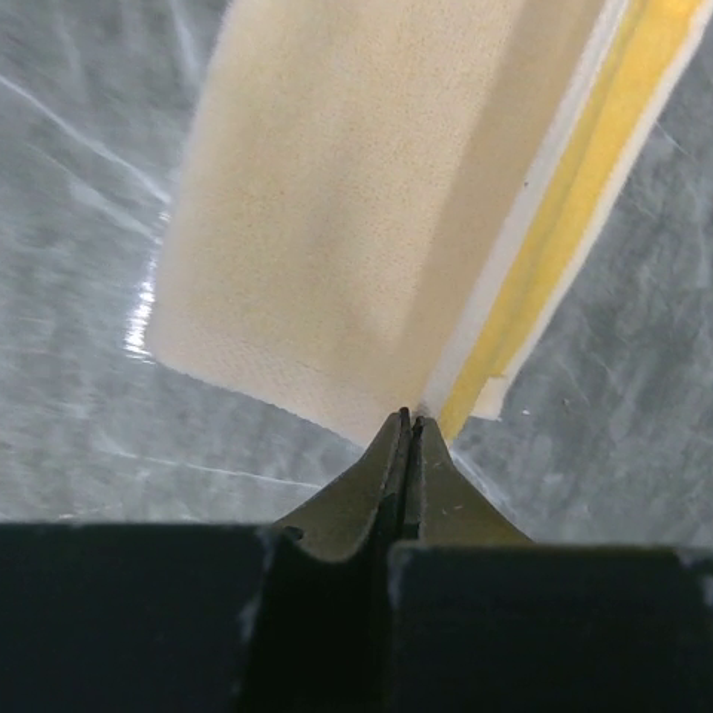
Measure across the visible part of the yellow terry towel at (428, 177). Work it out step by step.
Physical size: about 13.0 cm
Edges: (206, 88), (592, 243)
Size in the image = sqrt((592 - 206)^2 + (243 - 88)^2) = 416 px
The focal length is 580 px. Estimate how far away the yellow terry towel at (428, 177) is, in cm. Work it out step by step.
Depth = focal length * physical size / size in the image = 580 * 13.0 / 416 = 18.1 cm
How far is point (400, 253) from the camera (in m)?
0.187
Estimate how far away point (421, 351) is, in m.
0.200
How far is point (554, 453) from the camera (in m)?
0.232
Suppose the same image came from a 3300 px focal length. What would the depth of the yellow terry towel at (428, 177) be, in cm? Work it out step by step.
Depth = focal length * physical size / size in the image = 3300 * 13.0 / 416 = 103.1 cm
